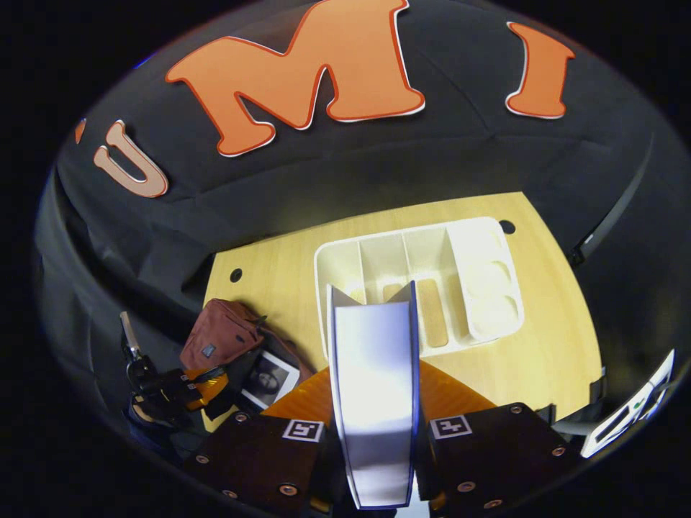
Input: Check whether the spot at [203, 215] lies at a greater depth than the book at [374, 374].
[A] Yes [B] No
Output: [A]
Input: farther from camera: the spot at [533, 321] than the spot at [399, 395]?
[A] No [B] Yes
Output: [B]
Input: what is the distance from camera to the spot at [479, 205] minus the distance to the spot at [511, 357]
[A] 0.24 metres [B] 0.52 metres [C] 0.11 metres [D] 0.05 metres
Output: [A]
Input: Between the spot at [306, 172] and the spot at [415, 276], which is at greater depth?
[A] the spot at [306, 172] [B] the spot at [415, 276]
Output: [B]
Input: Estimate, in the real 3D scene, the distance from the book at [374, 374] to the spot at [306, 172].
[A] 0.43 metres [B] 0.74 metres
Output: [A]
